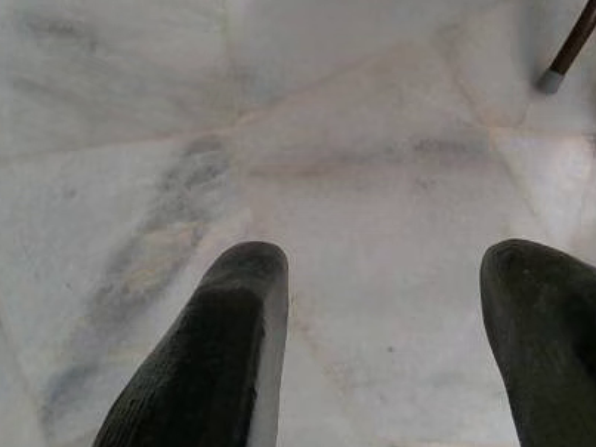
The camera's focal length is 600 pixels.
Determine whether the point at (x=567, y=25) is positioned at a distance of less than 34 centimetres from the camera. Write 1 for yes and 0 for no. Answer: 0
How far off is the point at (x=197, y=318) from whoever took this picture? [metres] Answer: Somewhere near 0.069 metres.
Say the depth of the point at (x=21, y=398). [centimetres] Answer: About 68.3 centimetres.
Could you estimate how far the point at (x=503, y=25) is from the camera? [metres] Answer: Depth: 0.818 metres.
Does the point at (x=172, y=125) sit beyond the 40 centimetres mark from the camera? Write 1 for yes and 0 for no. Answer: 1
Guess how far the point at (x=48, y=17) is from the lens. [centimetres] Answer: Approximately 76.7 centimetres.
